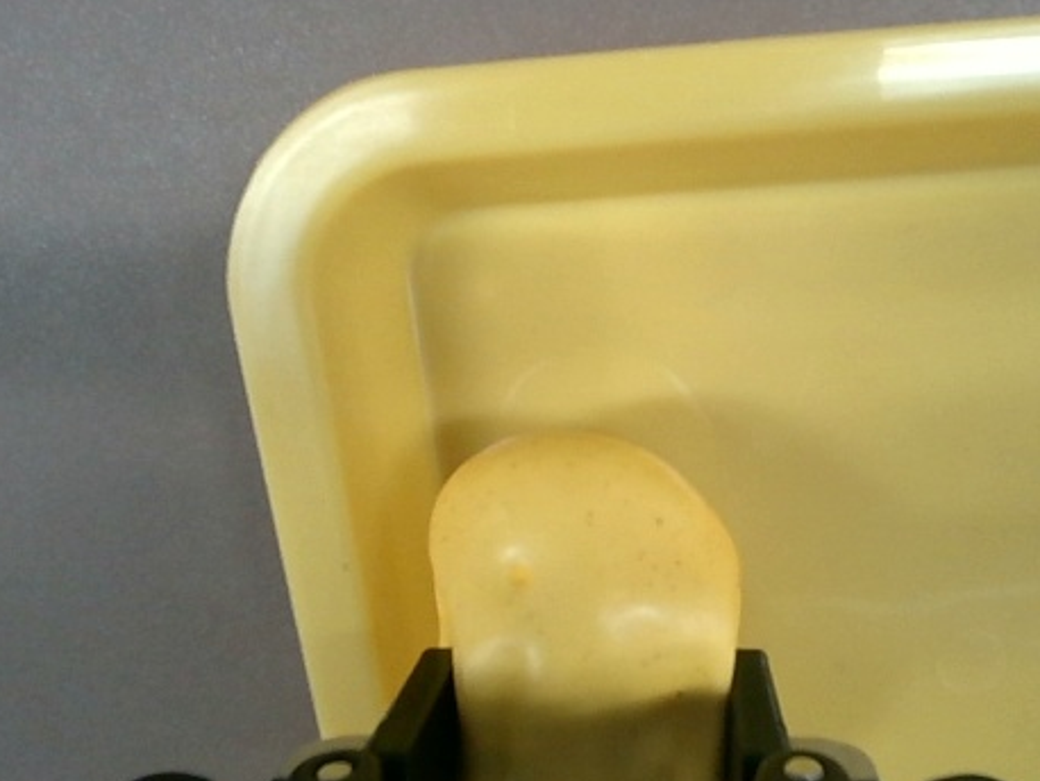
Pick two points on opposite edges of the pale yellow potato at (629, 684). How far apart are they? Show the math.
Real size ≈ 4.2 cm
Edges: (457, 684), (727, 684)
Size in pixels = 727 - 457 = 270 px
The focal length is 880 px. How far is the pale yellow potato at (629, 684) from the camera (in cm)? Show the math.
Distance from the camera = focal length · real size / size in pixels = 880 · 4.2 / 270 = 13.7 cm
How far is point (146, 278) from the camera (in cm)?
18.1
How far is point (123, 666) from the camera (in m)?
0.204
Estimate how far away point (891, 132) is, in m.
0.157
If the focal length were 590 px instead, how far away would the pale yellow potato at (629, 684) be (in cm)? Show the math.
Distance from the camera = focal length · real size / size in pixels = 590 · 4.2 / 270 = 9.2 cm
